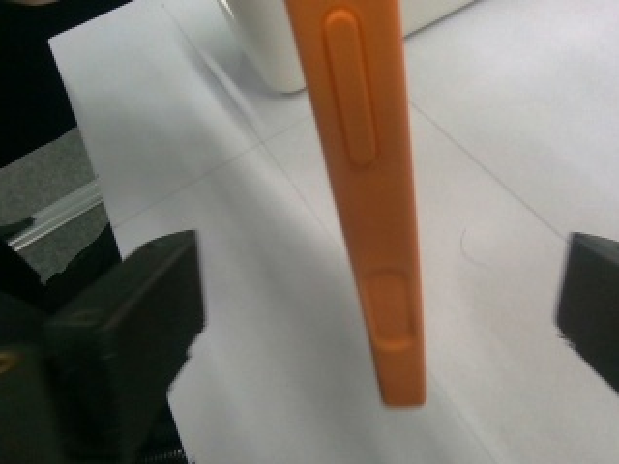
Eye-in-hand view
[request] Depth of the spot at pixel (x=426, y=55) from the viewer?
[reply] 28.4 cm
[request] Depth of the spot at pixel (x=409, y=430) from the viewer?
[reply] 17.1 cm
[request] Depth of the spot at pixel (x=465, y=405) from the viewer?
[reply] 17.0 cm
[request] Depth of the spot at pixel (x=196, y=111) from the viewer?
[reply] 31.1 cm
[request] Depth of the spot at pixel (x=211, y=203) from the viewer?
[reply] 26.1 cm
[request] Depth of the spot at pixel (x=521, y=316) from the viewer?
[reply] 18.2 cm
